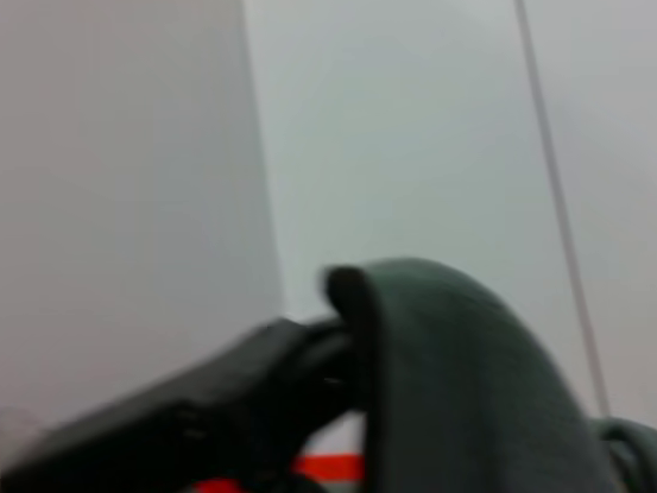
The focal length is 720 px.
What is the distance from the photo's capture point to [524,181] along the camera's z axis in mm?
613

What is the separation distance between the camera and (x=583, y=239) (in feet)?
1.871

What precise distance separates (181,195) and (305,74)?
0.208 meters

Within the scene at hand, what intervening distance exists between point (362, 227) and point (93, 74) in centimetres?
34.7

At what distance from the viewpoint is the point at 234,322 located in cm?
86.2

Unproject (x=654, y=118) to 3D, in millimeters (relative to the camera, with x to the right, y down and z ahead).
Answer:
(238, -94, 522)

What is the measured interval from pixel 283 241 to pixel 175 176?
15.6cm

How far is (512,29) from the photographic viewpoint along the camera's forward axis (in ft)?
2.033

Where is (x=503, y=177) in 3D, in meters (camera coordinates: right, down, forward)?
(0.155, -0.061, 0.632)

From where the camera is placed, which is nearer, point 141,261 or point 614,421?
point 614,421

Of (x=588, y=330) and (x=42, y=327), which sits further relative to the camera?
(x=42, y=327)

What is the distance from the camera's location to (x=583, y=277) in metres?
0.571

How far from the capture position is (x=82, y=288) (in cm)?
76.0

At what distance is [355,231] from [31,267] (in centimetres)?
33.3

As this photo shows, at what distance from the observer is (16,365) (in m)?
0.707

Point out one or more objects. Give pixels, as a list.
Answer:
- grey-green towel (462,398)

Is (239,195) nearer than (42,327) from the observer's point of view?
No

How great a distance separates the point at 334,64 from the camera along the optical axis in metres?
0.821
